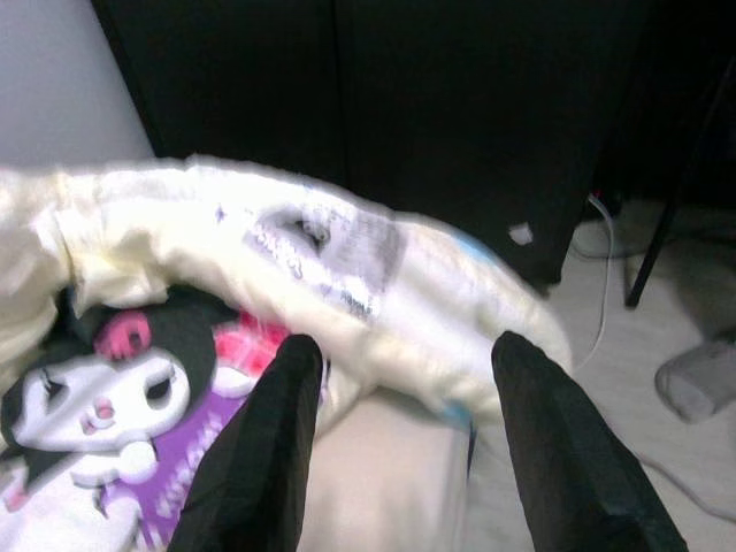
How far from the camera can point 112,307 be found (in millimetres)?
335

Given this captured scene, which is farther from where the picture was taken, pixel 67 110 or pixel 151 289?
pixel 67 110

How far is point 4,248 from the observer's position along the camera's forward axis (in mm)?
289

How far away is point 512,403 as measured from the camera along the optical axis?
94 mm

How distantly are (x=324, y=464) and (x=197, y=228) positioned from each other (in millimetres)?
192

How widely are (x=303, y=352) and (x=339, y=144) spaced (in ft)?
2.892

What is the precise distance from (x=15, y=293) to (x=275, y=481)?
0.322 meters

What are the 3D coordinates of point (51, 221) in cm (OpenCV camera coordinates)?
(-23.2, -4.0, 33.7)

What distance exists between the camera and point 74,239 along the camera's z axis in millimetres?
337

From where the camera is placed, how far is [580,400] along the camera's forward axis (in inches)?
3.03

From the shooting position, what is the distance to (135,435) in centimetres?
28.8

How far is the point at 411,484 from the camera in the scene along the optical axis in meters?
0.340

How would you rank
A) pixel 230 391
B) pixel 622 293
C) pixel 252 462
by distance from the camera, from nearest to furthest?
pixel 252 462 → pixel 230 391 → pixel 622 293

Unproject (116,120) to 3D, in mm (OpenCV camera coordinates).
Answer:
(-545, -335, 995)

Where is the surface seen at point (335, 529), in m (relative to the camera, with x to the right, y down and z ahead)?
(-0.025, 0.169, 0.314)

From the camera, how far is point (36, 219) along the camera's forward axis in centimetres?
32.9

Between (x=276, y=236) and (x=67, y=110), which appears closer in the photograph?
(x=276, y=236)

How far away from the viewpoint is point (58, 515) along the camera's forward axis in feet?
0.859

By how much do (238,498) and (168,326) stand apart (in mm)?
302

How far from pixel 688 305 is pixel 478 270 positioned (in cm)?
87.6

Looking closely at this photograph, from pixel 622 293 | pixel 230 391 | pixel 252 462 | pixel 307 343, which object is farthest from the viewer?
pixel 622 293

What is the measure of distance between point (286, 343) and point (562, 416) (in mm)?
56

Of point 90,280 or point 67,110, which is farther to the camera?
point 67,110
